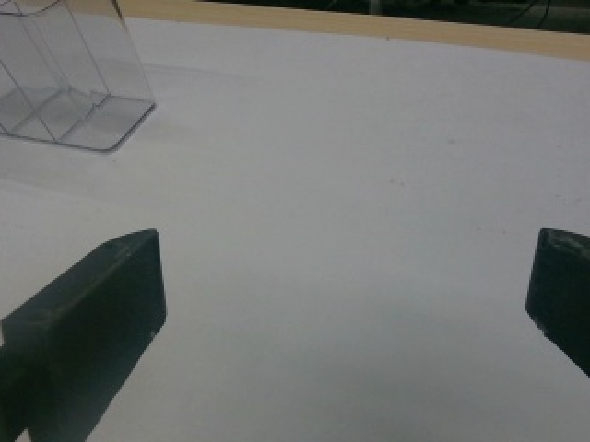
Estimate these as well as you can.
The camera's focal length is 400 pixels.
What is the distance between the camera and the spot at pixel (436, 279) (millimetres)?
181 mm.
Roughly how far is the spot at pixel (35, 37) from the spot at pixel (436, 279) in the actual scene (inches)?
8.9 in.
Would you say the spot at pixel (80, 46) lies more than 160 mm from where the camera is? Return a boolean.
True
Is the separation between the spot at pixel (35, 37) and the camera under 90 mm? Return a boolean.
False
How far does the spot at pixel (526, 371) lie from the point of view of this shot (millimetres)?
151 mm.
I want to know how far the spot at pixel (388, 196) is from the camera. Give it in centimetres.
21.6 cm.
